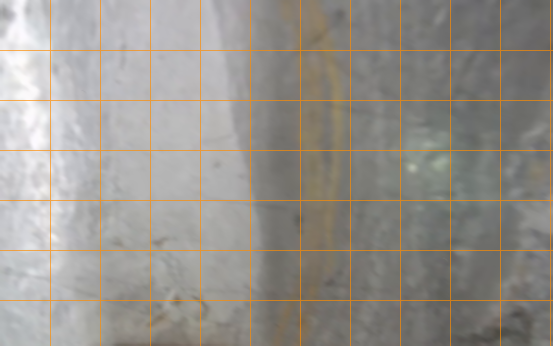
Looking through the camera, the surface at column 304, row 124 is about 8.1 centimeters away.
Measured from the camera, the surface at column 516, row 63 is 8.7 centimeters away.
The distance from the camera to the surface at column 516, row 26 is 8.5 centimeters.
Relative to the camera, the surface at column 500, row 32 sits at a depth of 8.5 centimeters.
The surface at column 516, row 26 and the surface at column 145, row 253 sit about 7.8 centimeters from each other.
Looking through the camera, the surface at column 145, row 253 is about 8.0 centimeters away.
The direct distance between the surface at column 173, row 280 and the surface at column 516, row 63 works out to 7.5 centimeters.
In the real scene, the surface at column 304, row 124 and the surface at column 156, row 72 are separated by 3.0 centimeters, point to point.
